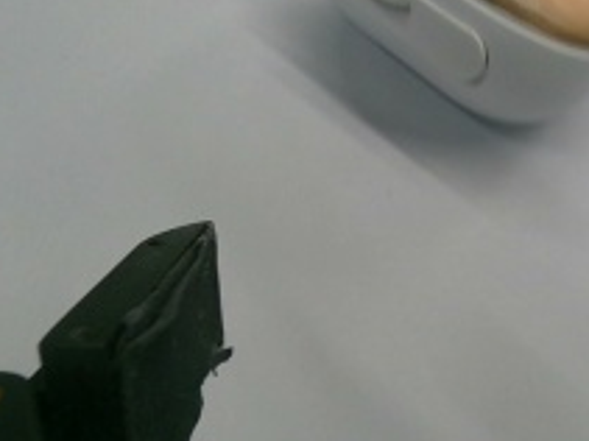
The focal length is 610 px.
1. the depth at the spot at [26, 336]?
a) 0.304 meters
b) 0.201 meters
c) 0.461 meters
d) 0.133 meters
b
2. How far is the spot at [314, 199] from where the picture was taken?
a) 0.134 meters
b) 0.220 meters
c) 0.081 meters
b
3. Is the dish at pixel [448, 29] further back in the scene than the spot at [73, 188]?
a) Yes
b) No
b
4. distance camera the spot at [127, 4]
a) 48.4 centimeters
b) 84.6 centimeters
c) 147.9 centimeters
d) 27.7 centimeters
d
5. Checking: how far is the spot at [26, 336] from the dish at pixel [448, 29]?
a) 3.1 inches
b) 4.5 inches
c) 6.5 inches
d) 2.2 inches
c
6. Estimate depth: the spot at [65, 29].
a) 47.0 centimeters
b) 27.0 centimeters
b
